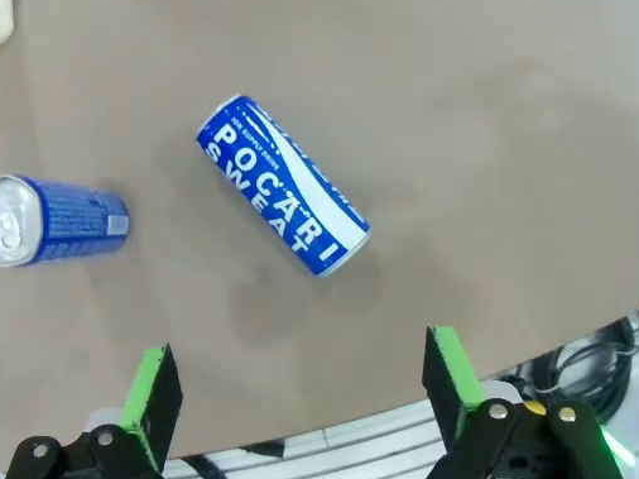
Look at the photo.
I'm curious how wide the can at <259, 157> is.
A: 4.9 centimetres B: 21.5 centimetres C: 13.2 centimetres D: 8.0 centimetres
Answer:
A
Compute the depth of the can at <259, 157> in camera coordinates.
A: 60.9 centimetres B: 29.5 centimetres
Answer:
B
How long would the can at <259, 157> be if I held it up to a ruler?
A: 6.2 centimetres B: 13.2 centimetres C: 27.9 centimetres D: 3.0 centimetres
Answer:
B
